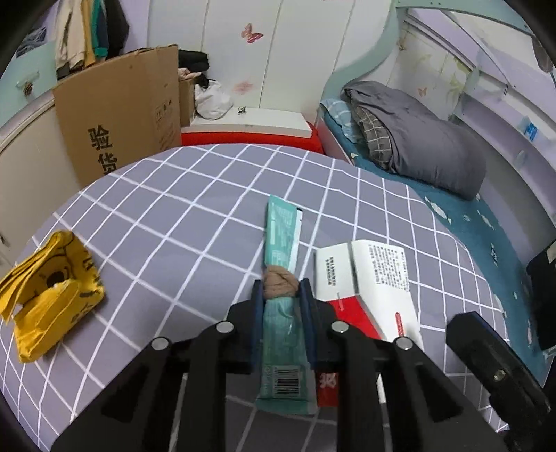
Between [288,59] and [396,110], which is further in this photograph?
[288,59]

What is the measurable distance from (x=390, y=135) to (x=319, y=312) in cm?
88.1

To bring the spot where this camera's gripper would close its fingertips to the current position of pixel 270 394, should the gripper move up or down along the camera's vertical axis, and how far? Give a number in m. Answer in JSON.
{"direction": "down", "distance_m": 0.045}

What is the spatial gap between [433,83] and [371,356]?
1791mm

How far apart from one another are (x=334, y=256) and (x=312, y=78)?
1312 millimetres

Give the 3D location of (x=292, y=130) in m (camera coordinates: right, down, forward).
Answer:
(0.069, -0.525, 1.021)

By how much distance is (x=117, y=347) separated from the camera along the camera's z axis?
3.35 inches

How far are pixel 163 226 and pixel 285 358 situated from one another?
0.126 meters

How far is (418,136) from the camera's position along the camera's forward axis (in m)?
0.707

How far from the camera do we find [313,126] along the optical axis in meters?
1.265

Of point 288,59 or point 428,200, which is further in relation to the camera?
point 288,59

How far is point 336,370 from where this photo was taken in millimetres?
65

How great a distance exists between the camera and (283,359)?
9.7 cm

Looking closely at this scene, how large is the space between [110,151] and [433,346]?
93.8 cm

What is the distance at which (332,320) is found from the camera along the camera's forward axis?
0.084 m

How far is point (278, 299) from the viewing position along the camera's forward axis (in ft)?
0.386

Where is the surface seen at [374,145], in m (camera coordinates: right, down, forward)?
(0.392, -0.357, 0.766)

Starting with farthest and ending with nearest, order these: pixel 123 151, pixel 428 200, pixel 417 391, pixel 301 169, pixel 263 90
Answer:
pixel 263 90 → pixel 428 200 → pixel 123 151 → pixel 301 169 → pixel 417 391

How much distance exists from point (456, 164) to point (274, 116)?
1014 mm

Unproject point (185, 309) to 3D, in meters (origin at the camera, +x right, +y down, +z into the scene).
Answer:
(-0.055, 0.046, 0.112)

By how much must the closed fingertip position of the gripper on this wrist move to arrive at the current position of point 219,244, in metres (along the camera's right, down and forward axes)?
(-0.041, -0.026, 0.014)

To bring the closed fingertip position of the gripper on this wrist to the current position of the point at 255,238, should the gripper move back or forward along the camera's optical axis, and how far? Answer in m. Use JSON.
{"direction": "forward", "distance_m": 0.023}

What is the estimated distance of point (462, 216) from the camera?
0.765 meters

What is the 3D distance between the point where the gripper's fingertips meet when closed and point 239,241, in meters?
0.044

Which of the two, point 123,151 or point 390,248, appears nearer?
point 390,248

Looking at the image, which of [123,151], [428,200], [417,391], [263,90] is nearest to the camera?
[417,391]

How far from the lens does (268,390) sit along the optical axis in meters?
0.085
